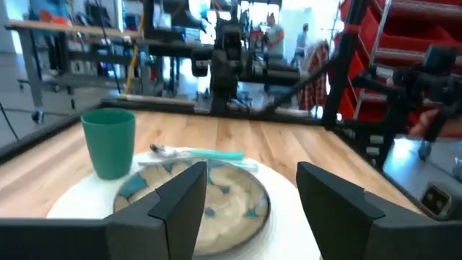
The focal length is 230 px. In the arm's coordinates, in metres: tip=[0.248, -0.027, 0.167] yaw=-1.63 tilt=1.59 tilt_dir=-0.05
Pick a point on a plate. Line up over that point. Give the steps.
Plate: at (195, 206)
Going straight down, the gripper lands: below the image
Error right in the image ≈ -0.024 m
Error up in the image ≈ -0.025 m (measured in the arm's xy plane; from this camera angle, the point appears above the landing spot)
Image right, in the arm's axes = (cos(yaw), sin(yaw)) = (cos(-1.63), sin(-1.63)) = (-0.059, -0.998)
Image up, in the arm's axes = (-sin(yaw), cos(yaw)) = (0.998, -0.059)
Move = error right · image right + error up · image up = -0.024 · (-0.059, -0.998) + (-0.025) · (0.998, -0.059) = (-0.024, 0.025) m
Goal = tip + move = (0.248, -0.027) + (-0.024, 0.025) = (0.224, -0.002) m
Distance to move = √((-0.024)² + 0.025²) = 0.035 m
Lined up before moving (within 0.02 m)? 0.035 ≥ 0.02, so no
